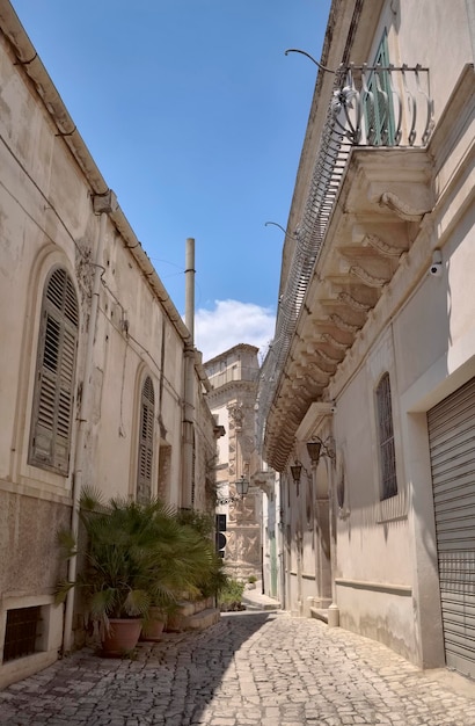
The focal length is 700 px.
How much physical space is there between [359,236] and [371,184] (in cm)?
80

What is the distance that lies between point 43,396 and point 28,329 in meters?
0.74

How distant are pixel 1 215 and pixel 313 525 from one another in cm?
1068

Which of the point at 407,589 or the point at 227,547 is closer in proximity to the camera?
the point at 407,589

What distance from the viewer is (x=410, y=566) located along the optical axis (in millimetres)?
7062

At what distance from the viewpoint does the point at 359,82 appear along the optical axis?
6.93m

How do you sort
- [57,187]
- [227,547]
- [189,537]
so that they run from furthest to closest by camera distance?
[227,547] > [189,537] > [57,187]

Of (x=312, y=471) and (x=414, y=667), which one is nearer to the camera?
(x=414, y=667)

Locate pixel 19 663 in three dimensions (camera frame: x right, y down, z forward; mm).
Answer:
(-1857, 2556, 5988)

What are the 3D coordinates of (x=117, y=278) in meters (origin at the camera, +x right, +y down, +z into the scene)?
(-1.68, -1.18, 9.88)

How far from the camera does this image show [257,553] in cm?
3706

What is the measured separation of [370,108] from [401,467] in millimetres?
3743

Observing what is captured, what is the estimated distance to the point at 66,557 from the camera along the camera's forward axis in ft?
23.5

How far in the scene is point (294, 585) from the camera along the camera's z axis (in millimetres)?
19578

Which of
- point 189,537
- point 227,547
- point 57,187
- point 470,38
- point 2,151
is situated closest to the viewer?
point 470,38

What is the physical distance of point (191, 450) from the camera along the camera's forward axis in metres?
15.3

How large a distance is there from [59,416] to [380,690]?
402 cm

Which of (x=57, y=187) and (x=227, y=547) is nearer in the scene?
(x=57, y=187)

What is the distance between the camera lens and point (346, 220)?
22.3ft

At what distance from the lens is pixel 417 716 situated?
16.5 ft

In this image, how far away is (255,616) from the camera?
15273 millimetres

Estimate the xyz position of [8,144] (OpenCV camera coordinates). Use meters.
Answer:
(-2.04, -1.95, 6.29)

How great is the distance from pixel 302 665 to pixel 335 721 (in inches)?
98.1
